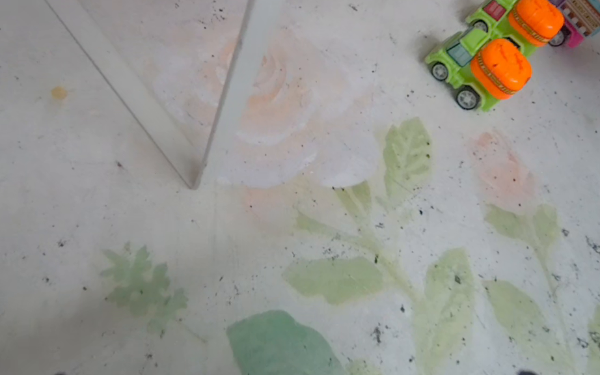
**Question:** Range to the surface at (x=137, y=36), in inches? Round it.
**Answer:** 8 inches

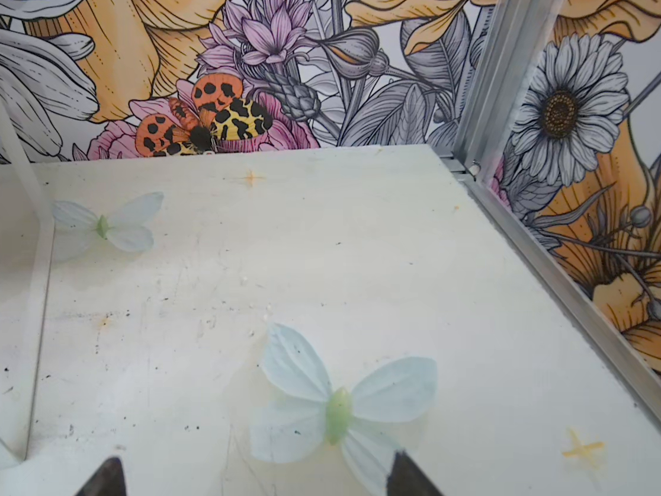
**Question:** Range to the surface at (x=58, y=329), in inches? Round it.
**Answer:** 9 inches

